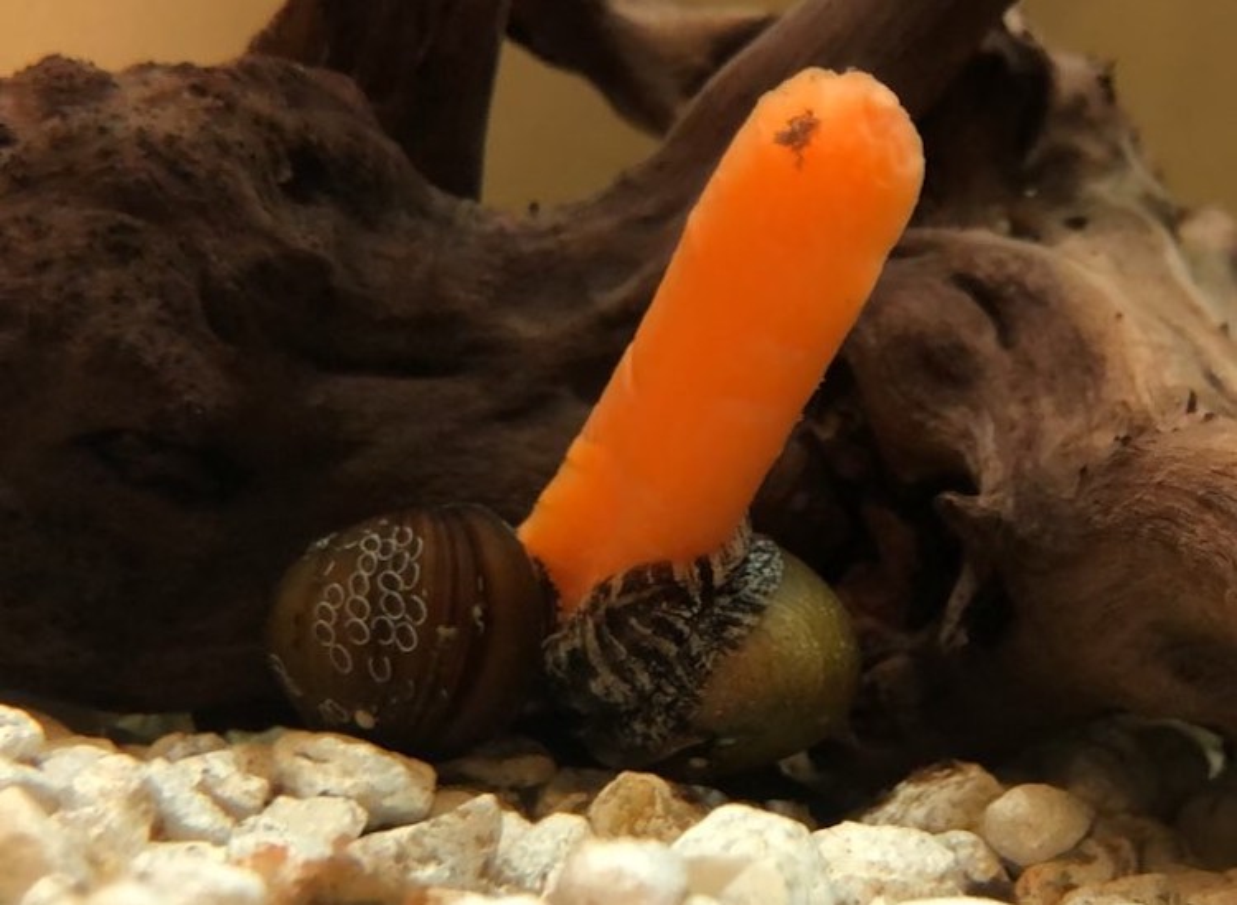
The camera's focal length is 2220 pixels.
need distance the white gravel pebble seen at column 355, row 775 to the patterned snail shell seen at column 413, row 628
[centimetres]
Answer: 1.4 cm
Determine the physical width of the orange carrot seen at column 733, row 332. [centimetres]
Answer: 1.3 cm
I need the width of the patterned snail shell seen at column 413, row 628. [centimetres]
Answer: 2.1 cm
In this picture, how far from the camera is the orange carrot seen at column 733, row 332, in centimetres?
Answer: 16.3 cm
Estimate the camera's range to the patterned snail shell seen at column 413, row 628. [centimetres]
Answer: 16.2 cm
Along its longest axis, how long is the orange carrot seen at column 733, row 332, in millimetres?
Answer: 45 mm
